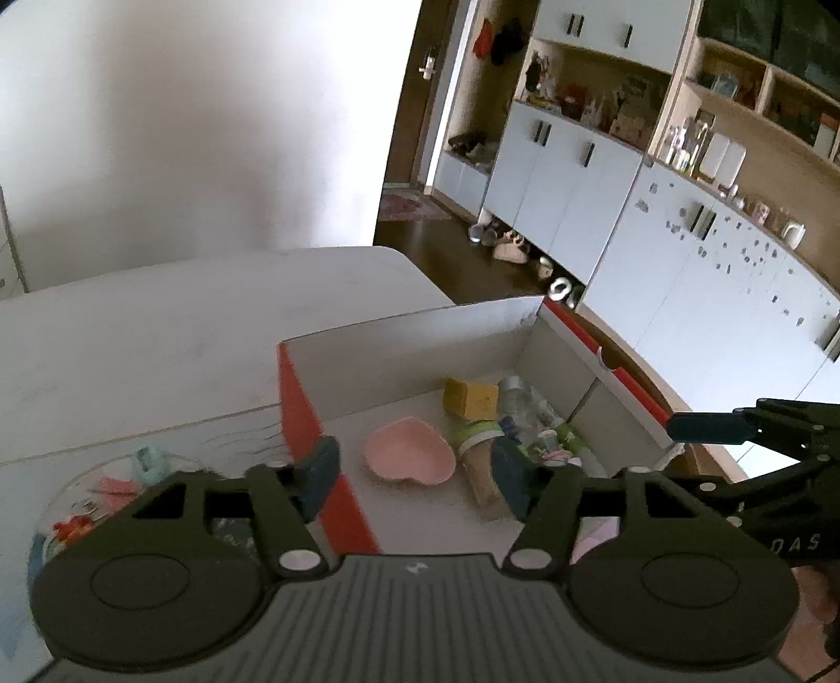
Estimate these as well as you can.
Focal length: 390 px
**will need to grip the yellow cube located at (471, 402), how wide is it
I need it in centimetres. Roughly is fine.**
3

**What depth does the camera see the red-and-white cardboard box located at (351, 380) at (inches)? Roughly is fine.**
13

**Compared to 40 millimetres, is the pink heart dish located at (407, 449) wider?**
yes

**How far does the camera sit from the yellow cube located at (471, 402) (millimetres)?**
322

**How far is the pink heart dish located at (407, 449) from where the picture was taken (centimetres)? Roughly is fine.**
32

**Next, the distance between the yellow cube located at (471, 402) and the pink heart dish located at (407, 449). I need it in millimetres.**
66

